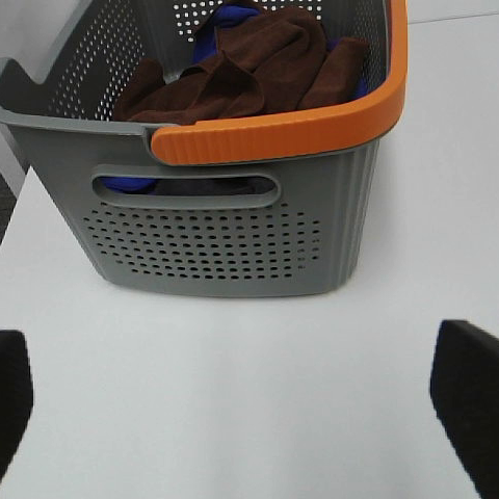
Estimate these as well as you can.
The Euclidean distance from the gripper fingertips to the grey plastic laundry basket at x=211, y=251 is 10 inches.
